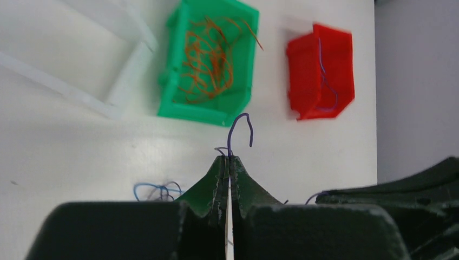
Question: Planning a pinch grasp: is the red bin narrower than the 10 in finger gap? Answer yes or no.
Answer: yes

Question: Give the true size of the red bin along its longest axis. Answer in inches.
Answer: 7.4 in

